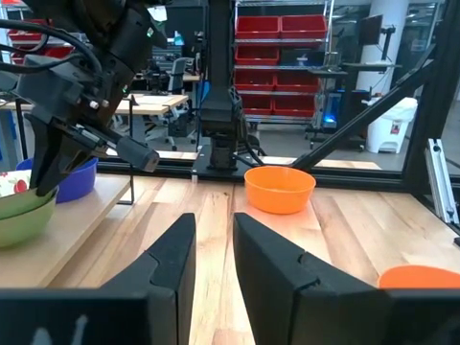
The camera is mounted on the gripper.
The green bowl at (5,233) and the orange mini bowl at (279,178) sit about 45.1 centimetres from each other.
The distance between the lens and the green bowl at (5,233) is 31.2 centimetres.
Seen from the camera, the orange mini bowl at (279,178) lies at a depth of 58.3 centimetres.
The estimated width of the orange mini bowl at (279,178) is 10.6 centimetres.
